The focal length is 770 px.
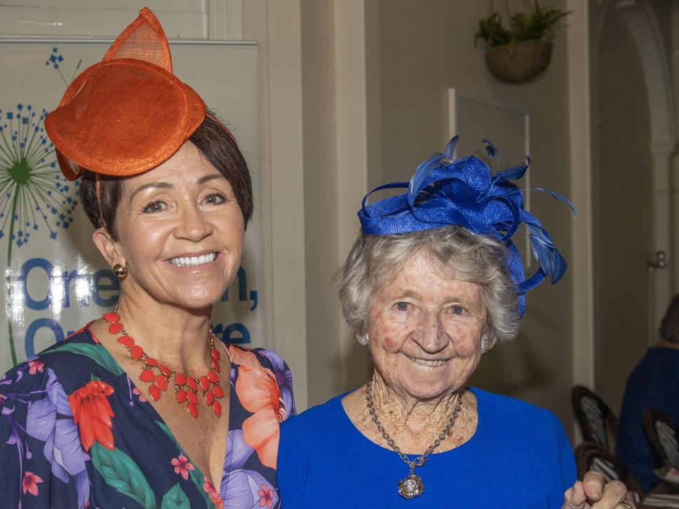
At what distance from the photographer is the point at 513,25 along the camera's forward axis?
431 centimetres

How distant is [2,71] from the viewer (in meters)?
2.53

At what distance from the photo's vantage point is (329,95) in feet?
10.0

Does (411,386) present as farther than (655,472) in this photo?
No

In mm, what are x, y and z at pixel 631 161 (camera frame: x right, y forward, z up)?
(2438, 6499, 778)

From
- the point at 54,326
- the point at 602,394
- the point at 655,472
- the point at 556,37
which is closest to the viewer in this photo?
the point at 54,326

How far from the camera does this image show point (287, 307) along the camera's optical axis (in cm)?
284

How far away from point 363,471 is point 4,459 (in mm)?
653

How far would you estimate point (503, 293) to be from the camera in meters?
1.52

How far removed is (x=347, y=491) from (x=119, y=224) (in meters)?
0.68

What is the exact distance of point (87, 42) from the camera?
2.56 m

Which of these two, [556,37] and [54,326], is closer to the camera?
[54,326]

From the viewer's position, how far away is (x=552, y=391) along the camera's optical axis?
4740 millimetres

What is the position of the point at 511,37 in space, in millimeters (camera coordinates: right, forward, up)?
(930, 4190, 1172)

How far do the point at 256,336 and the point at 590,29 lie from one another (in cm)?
350

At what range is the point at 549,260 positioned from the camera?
1.58 meters

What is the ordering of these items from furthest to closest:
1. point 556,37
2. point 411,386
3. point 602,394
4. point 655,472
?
point 602,394
point 556,37
point 655,472
point 411,386

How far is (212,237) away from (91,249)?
51.1 inches

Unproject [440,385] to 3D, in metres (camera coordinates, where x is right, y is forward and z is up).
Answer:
(0.19, 1.46, -0.25)

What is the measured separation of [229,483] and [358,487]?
0.25m

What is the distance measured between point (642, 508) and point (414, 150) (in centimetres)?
172

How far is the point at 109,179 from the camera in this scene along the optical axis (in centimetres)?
148
